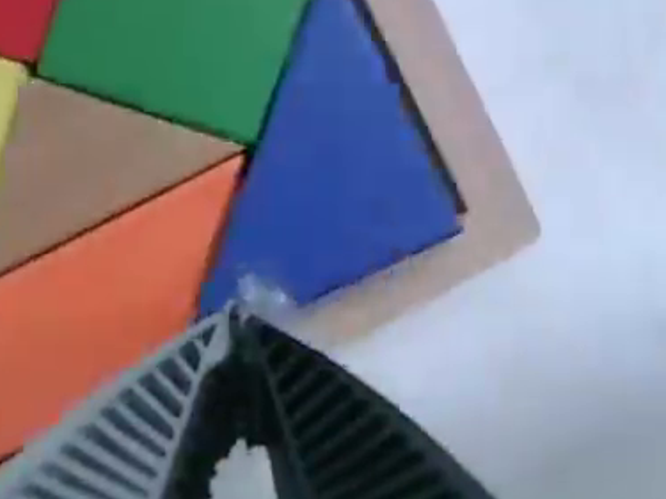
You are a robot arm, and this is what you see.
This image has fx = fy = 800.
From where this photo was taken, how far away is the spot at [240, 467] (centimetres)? approximately 13.5 centimeters
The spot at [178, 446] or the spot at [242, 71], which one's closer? the spot at [178, 446]
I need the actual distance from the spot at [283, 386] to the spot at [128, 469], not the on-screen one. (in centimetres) approximately 2.4 centimeters
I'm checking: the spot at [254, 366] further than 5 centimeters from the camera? yes
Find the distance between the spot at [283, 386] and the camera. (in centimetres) approximately 10.7 centimeters
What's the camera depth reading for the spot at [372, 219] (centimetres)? approximately 12.5 centimeters
